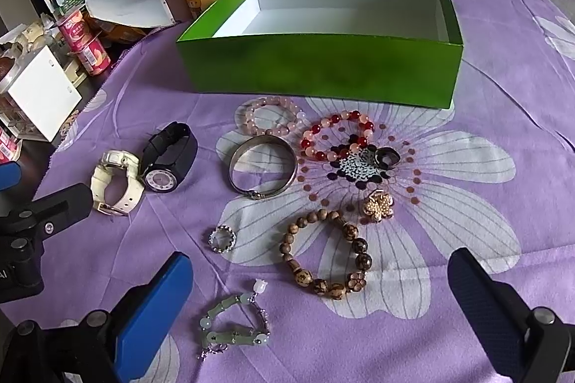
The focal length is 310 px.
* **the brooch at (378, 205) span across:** 22 mm
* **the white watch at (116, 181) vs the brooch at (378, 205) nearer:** the brooch
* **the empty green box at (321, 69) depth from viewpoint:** 268 mm
